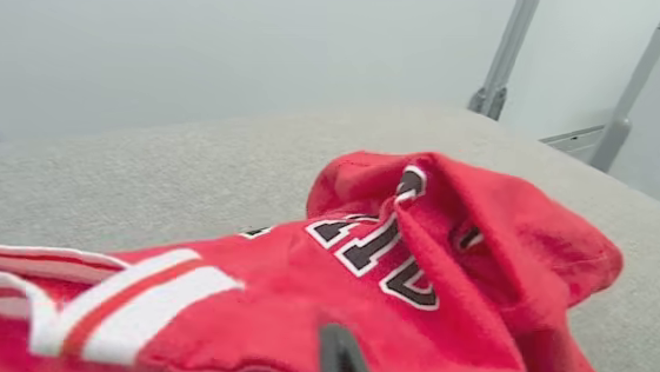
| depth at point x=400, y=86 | 112.4 centimetres |
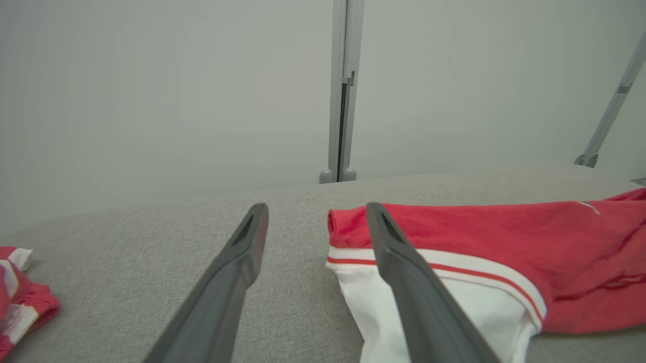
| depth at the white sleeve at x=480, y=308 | 13.7 centimetres |
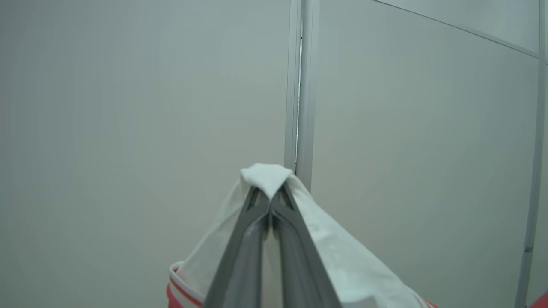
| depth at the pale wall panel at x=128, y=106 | 40.6 centimetres |
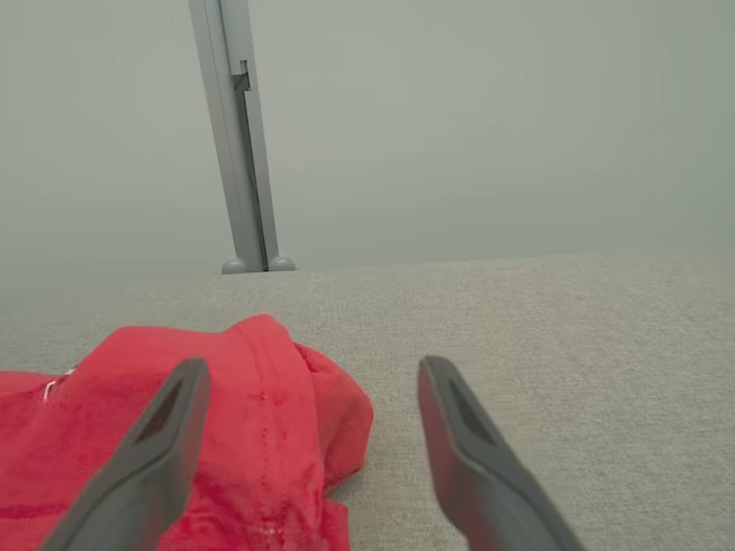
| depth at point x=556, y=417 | 25.8 centimetres |
